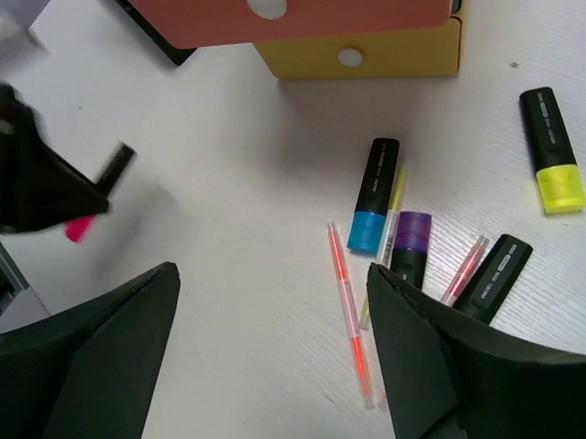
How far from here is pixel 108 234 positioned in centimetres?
45.3

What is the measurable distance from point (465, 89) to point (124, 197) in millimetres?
384

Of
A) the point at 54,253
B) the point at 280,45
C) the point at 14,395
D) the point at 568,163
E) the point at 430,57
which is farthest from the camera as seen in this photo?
the point at 54,253

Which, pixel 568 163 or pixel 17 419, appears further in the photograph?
pixel 568 163

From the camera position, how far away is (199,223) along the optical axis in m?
0.410

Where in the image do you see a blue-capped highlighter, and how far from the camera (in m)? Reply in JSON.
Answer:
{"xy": [374, 198], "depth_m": 0.335}

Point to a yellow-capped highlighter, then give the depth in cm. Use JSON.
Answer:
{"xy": [553, 153], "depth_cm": 29.5}

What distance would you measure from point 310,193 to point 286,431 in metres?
0.209

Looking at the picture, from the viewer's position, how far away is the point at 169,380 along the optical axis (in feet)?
1.203

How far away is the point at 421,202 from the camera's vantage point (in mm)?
334

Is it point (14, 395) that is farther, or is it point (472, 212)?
point (472, 212)

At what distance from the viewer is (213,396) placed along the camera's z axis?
0.346 metres

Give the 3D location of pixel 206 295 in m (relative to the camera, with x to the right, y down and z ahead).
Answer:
(-0.085, 0.075, 0.381)

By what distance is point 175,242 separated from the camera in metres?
0.414

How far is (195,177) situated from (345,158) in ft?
0.551

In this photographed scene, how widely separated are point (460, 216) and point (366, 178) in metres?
0.085

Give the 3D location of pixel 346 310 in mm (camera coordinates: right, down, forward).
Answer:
(44, 76, 325)

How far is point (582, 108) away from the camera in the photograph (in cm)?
31.2

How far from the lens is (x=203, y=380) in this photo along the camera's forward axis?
35.4cm

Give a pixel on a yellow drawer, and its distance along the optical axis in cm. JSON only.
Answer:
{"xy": [369, 59], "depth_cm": 35.9}
